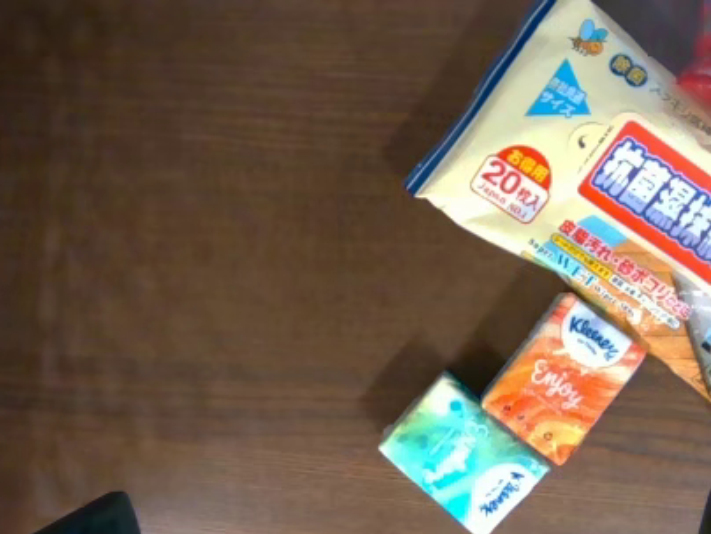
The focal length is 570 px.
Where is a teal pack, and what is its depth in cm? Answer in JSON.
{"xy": [447, 446], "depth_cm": 29.5}
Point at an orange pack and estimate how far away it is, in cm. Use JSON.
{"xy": [569, 370], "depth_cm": 29.1}
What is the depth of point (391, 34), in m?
0.328
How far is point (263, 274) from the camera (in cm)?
33.4
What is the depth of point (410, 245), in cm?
32.6
